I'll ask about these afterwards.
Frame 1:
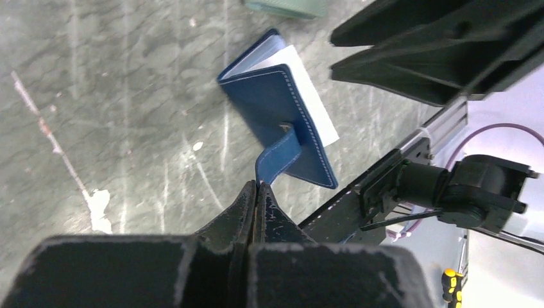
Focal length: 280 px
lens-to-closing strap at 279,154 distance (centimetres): 17.2
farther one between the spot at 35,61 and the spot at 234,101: spot at 234,101
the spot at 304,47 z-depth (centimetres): 28.2
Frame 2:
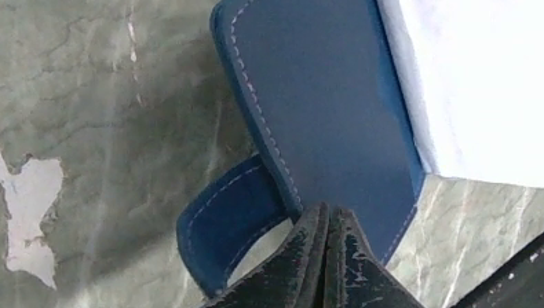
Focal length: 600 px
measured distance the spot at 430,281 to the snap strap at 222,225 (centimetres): 13.6
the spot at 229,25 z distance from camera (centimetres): 13.3
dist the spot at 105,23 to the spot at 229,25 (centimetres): 3.3
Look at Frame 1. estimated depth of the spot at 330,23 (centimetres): 30.0
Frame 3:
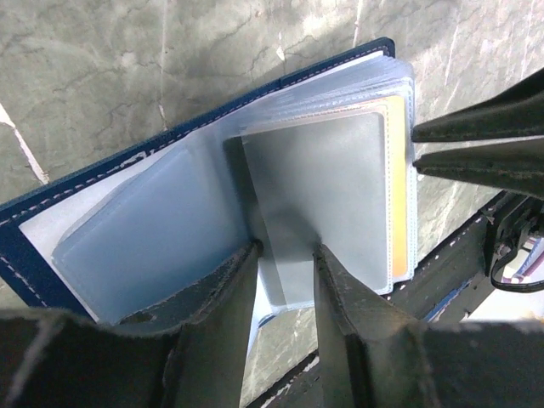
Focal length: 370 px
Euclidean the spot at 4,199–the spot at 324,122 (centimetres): 9.4
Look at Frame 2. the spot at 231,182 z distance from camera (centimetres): 14.8
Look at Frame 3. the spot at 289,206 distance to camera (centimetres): 13.8
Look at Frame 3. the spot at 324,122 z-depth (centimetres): 12.3
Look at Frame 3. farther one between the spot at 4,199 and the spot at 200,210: spot at 200,210
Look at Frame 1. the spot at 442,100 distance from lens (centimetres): 18.0
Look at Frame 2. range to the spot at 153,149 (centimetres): 16.2
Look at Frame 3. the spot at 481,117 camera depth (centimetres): 10.2
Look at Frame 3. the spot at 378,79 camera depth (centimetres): 12.9
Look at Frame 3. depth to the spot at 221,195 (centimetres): 13.8
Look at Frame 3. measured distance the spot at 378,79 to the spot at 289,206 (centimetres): 5.6
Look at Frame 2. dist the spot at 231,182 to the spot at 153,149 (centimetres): 2.6
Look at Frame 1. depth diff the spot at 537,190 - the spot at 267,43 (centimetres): 6.1
